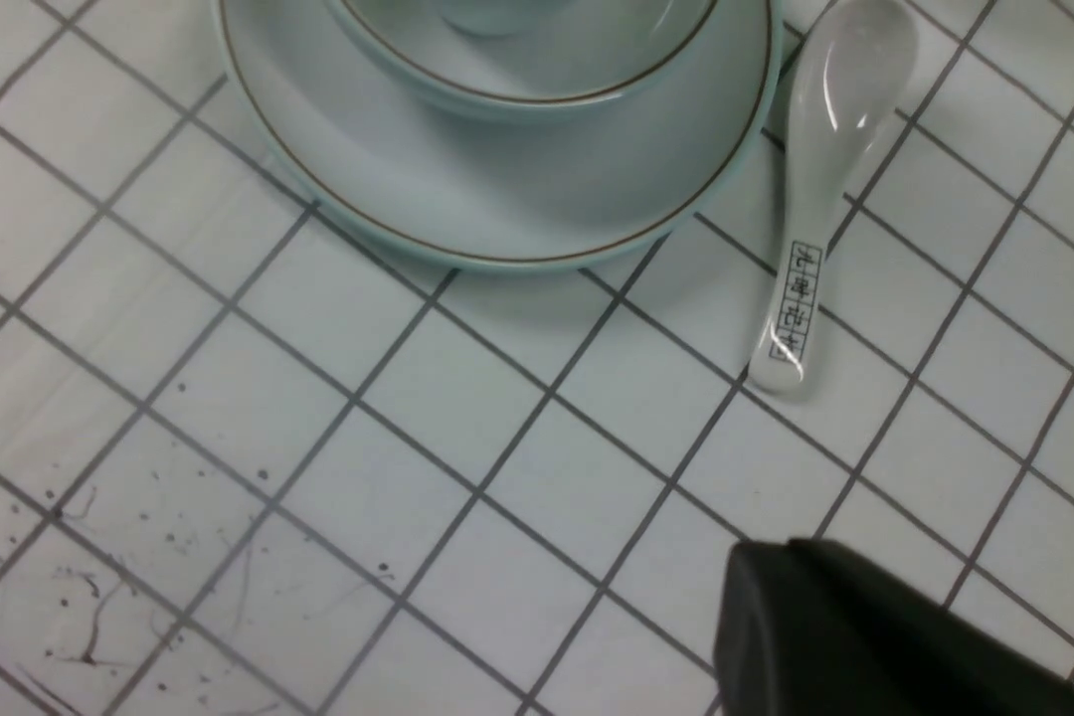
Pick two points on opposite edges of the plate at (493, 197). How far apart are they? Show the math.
Physical size ≈ 15.2 cm
Opposite edges: (266, 136), (756, 136)
Apparent size = 756 - 266 = 490 px
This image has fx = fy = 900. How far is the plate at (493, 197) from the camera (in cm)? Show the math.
Depth = focal length · physical size / apparent size = 900 · 15.2 / 490 = 27.9 cm
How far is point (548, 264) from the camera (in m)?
0.272
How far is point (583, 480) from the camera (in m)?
0.282
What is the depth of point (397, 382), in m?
0.279
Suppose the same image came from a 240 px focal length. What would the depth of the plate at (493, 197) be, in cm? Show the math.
Depth = focal length · physical size / apparent size = 240 · 15.2 / 490 = 7.4 cm
